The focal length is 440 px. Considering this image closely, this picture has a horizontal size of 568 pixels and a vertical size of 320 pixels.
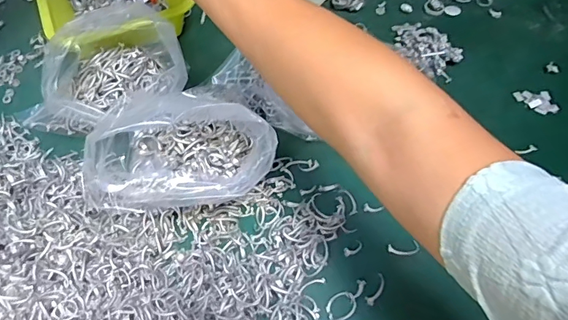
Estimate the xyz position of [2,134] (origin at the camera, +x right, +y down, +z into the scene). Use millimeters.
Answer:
(-345, -31, 486)

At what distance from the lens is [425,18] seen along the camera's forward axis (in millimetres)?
618

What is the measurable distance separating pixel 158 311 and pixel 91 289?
0.221 feet

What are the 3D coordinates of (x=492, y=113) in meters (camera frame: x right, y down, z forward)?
(0.237, -0.055, 0.556)

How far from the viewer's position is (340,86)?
29.7 cm

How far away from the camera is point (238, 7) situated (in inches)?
12.95

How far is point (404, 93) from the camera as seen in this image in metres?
0.28

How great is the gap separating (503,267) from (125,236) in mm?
332

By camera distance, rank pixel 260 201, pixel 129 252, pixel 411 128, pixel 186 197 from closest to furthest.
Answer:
1. pixel 411 128
2. pixel 186 197
3. pixel 129 252
4. pixel 260 201

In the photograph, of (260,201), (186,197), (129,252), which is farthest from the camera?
(260,201)

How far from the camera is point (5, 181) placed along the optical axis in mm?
422

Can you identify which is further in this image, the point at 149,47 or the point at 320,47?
the point at 149,47

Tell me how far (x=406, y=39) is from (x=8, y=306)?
1.783 feet

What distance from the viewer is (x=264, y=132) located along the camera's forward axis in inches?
14.64

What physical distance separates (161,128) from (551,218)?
34.1 cm

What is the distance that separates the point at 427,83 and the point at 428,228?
3.60 inches

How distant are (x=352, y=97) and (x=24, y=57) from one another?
0.48 meters

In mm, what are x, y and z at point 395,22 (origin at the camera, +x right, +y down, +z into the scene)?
(145, -185, 613)

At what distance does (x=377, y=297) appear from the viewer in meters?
0.44

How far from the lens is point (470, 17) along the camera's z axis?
0.63 m

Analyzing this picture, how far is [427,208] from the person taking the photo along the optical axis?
26.3cm

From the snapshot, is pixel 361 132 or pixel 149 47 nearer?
pixel 361 132

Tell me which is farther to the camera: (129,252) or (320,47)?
(129,252)
